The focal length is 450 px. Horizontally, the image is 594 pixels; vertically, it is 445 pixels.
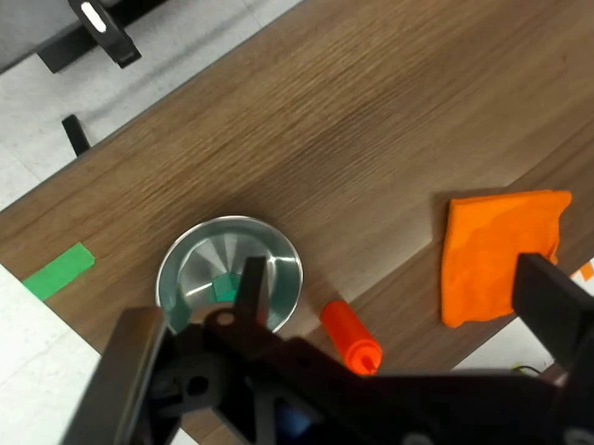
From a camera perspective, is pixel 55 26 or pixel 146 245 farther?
pixel 146 245

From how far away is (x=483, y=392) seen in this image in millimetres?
90

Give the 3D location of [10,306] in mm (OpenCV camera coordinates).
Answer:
(-655, 192, 1066)

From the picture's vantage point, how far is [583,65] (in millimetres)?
475

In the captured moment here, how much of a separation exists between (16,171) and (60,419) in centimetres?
64.3

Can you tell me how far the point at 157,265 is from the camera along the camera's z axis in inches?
16.66

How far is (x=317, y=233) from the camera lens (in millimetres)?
454

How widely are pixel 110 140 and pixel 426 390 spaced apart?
0.36 metres

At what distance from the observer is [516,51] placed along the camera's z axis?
0.45 metres

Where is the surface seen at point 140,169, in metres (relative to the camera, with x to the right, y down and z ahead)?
(-0.134, -0.046, 0.396)

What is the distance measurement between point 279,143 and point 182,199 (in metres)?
0.10

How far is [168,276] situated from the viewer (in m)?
0.41

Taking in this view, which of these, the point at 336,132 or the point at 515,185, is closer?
the point at 336,132

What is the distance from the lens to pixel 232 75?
1.286 feet

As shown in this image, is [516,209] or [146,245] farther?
[516,209]

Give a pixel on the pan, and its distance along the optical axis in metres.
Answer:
(200,251), 0.426 metres

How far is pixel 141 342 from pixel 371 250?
390mm

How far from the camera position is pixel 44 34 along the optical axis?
335 millimetres
